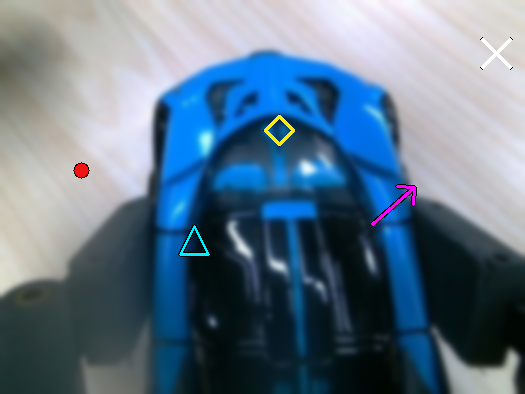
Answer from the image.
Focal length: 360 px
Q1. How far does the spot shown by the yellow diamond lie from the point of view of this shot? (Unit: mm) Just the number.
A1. 85

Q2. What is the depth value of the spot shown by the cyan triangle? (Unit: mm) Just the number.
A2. 77

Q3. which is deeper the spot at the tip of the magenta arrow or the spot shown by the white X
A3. spot shown by the white X

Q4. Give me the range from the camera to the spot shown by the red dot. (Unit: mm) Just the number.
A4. 116

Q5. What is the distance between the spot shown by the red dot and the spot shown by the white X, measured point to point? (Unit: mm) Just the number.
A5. 160

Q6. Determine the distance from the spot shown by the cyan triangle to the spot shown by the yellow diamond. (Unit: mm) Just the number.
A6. 32

